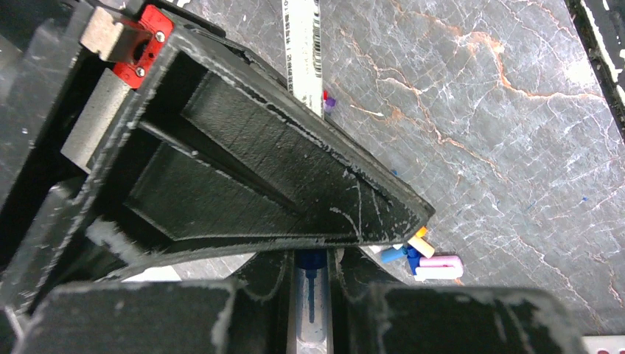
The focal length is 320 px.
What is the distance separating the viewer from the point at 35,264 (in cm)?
8.8

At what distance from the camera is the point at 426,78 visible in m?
0.266

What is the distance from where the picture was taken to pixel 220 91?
84 millimetres

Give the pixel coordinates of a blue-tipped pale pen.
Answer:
[312,295]

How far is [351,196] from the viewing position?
9.2 cm

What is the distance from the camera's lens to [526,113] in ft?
0.799

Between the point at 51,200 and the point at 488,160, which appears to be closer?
the point at 51,200

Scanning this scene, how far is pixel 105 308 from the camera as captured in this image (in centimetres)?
3.3

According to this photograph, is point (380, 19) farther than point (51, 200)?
Yes

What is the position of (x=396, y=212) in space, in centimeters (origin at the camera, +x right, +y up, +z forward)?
(2.3, -1.0, 9.2)

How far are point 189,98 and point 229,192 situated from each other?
28 millimetres

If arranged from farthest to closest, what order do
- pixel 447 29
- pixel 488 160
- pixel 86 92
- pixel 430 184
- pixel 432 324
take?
pixel 430 184, pixel 488 160, pixel 447 29, pixel 86 92, pixel 432 324

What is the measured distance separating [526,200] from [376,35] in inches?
7.50

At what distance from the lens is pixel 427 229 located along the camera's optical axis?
0.329 m

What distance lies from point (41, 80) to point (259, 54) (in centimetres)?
28.0

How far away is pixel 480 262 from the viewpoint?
12.51 inches

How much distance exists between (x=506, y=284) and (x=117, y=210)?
0.346 m

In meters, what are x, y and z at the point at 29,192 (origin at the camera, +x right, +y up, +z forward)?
(-0.079, -0.004, 0.087)
